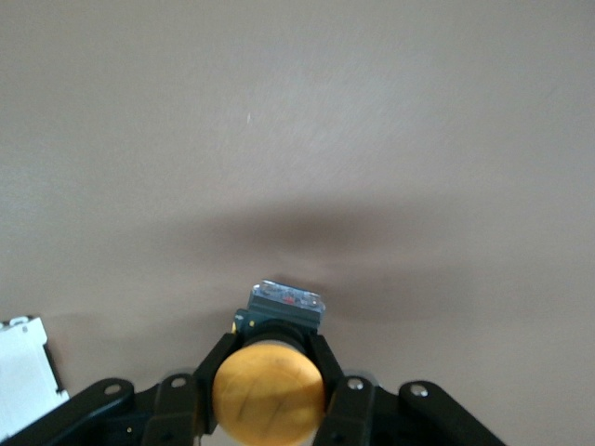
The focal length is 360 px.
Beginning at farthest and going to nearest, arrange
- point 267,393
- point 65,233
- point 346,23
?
1. point 65,233
2. point 346,23
3. point 267,393

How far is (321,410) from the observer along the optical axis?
12.1 centimetres

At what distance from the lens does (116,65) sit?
20.4cm

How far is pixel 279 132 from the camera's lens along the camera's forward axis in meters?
0.21

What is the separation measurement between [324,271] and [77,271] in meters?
0.15

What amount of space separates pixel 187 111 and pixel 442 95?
0.14m

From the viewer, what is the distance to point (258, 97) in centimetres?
20.4

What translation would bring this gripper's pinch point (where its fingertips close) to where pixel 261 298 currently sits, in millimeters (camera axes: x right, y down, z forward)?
(-8, -23, 14)

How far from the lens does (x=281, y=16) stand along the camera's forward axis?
0.648ft

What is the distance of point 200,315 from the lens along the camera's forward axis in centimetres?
22.3

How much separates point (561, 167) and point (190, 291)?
23.0 cm

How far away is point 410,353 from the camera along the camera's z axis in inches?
8.72

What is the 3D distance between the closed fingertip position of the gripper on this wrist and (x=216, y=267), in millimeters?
76

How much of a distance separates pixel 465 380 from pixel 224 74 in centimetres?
23.4

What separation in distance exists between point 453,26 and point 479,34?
0.049 ft

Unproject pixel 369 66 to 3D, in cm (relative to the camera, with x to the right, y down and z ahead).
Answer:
(3.9, -8.8, 20.0)

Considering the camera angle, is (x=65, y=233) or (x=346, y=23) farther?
(x=65, y=233)

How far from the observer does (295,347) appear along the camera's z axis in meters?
0.13

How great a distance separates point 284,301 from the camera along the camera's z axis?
0.588 feet

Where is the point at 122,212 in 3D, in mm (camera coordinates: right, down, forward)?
(-107, -7, 216)

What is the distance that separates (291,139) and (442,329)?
0.15m

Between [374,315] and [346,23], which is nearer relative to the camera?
[346,23]

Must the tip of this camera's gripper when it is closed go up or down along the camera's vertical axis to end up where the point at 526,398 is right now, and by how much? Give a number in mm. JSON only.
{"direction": "down", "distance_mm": 49}

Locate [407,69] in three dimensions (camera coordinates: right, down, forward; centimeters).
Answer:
(6.0, -8.6, 19.9)

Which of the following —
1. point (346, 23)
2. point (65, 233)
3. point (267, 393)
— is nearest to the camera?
point (267, 393)

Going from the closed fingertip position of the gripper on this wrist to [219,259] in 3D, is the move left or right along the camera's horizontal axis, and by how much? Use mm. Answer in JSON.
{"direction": "left", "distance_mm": 38}

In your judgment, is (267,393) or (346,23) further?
(346,23)
